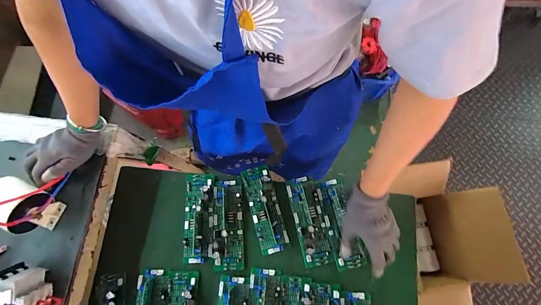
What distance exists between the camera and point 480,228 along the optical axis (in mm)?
873

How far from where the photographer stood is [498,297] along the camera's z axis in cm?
115.6

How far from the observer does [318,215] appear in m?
0.568

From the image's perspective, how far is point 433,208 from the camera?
3.356 feet

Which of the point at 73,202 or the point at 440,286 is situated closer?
the point at 73,202

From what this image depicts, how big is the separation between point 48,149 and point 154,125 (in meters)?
0.712

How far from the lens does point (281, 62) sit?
227mm

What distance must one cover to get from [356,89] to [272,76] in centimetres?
24.0

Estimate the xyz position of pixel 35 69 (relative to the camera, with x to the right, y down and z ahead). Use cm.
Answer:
(-117.1, -41.4, 135.8)

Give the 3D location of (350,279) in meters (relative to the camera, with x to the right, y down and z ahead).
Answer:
(0.159, 0.251, 0.541)

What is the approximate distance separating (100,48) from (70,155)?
331 millimetres

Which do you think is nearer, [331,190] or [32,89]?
[331,190]

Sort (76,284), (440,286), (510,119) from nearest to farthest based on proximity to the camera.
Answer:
(76,284), (440,286), (510,119)

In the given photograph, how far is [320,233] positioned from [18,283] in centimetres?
52.3

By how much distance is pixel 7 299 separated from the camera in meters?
0.449

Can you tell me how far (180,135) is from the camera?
1367 millimetres

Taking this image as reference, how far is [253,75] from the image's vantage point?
0.745ft

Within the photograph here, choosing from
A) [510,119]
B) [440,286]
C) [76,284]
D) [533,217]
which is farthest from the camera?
[510,119]

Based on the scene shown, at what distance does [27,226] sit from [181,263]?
0.889 ft

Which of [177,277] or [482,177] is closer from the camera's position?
[177,277]

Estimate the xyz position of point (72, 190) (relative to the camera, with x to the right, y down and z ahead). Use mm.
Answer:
(-379, 72, 522)

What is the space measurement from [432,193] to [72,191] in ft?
3.643

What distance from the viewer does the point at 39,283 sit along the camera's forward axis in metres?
0.460
